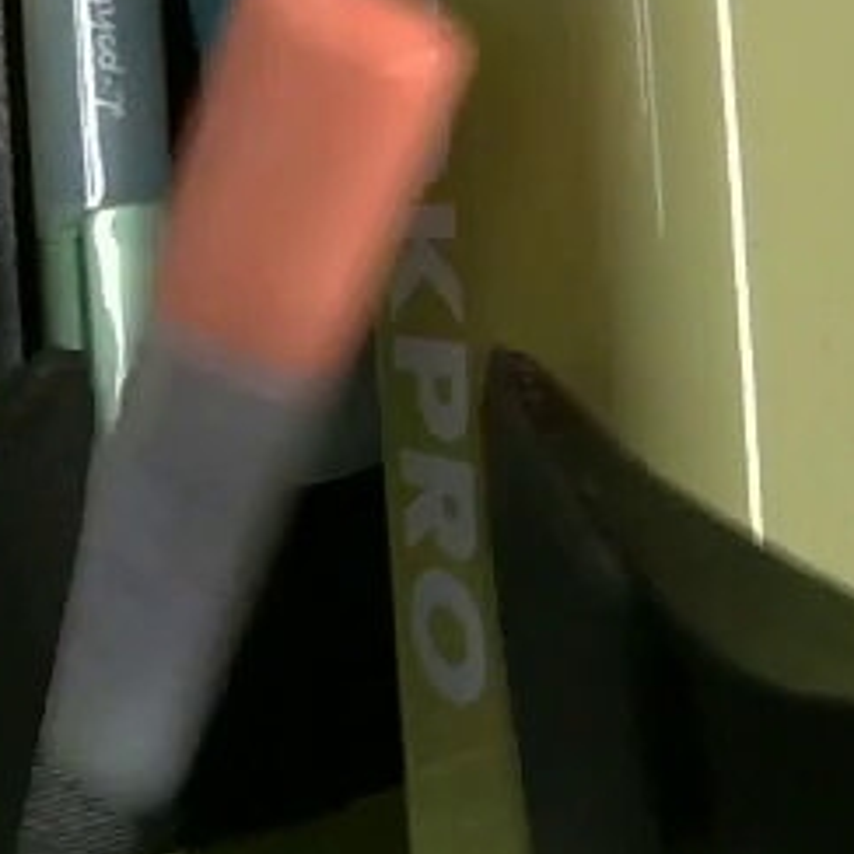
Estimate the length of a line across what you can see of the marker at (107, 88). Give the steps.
Real size ~ 2.2 cm
Endpoints: (30, 93), (162, 86)
Size in the image = sqrt((162 - 30)**2 + (93 - 86)**2) = 132 px
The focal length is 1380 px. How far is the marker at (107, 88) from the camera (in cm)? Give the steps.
Depth = focal length * real size / size in the image = 1380 * 2.2 / 132 = 23.0 cm
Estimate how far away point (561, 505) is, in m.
0.100
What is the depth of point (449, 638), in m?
0.183
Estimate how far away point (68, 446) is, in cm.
13.7
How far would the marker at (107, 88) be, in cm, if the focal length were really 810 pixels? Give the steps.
Depth = focal length * real size / size in the image = 810 * 2.2 / 132 = 13.5 cm
